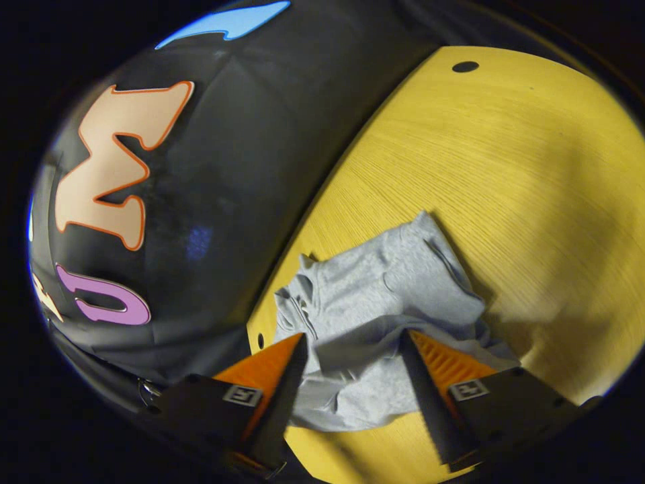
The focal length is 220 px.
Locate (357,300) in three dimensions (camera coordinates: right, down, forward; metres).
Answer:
(0.040, 0.077, 0.240)

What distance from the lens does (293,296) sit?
1.287ft

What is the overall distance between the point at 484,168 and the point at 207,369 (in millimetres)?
939

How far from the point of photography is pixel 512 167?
132mm

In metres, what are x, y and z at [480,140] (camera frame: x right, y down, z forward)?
(0.168, -0.132, 0.166)

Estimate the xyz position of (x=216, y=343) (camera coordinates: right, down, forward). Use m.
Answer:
(-0.359, 0.364, 0.573)

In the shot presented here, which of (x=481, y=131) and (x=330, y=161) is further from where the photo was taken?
(x=330, y=161)

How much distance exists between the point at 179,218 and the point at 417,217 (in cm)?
38.2

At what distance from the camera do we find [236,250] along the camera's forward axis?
418mm

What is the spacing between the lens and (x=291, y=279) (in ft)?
1.461

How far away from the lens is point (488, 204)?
0.153 metres

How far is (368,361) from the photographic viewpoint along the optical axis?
0.134 metres

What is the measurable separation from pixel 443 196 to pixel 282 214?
29.0 centimetres

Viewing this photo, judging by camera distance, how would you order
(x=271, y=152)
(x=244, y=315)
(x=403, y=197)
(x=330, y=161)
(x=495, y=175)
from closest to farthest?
(x=495, y=175) → (x=403, y=197) → (x=271, y=152) → (x=330, y=161) → (x=244, y=315)

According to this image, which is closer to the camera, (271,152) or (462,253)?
(462,253)

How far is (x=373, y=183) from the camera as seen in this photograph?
304mm

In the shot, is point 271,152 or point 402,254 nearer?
point 402,254

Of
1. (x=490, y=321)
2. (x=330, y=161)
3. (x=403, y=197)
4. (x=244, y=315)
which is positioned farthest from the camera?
(x=244, y=315)

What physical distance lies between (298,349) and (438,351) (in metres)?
0.084

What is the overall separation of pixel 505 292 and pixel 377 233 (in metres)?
0.176

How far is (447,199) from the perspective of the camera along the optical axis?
0.640ft

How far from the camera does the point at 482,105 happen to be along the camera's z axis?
160mm

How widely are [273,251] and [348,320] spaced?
0.275 m
